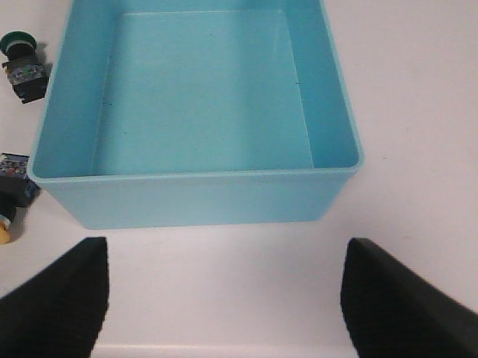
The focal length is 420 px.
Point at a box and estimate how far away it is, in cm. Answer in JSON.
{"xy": [197, 103], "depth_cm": 46.3}
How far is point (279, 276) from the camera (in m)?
0.370
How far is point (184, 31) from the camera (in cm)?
52.4
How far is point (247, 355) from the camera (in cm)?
33.9
